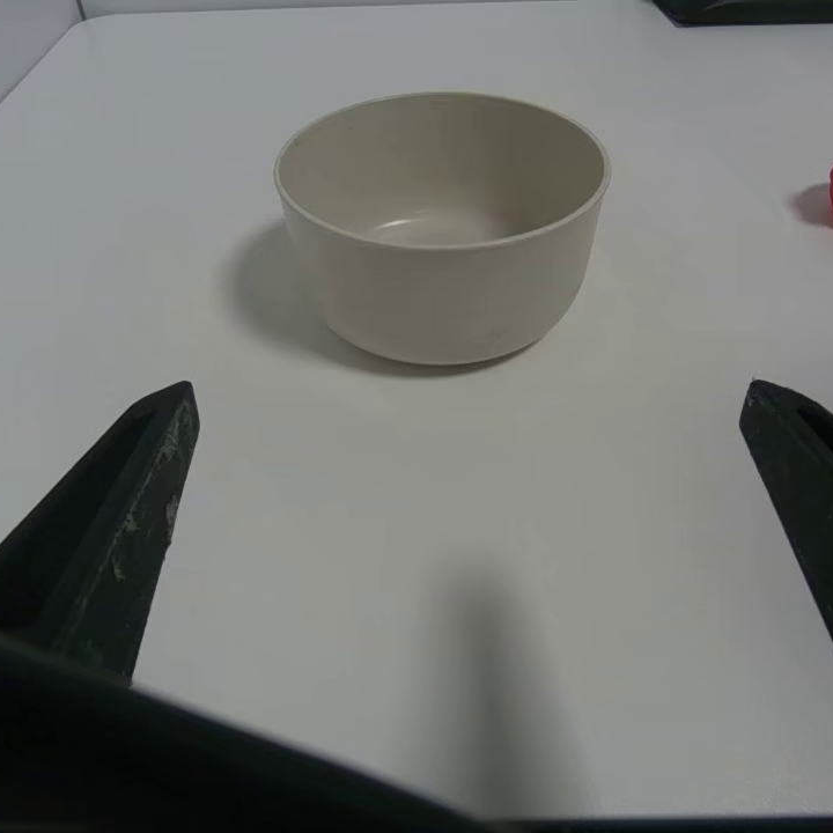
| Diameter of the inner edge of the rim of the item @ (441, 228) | 10.5 centimetres |
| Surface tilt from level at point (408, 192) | 77° |
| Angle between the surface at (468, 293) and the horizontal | 84° |
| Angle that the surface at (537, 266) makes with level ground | 82° |
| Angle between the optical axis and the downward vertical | 44° |
